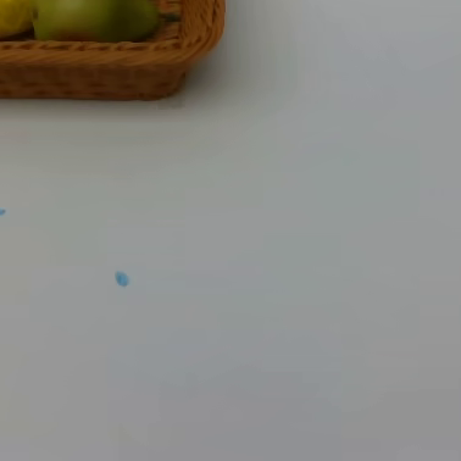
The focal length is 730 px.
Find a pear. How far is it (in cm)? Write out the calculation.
Position in the image: (78, 3)
Opposite edges: (32, 3), (151, 3)
Apparent size = 151 - 32 = 119 px
Real size: about 9.1 cm
Distance from the camera = focal length * real size / apparent size = 730 * 9.1 / 119 = 55.8 cm
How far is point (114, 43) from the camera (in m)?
0.528
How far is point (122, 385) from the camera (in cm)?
39.3
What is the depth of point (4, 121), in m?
0.541
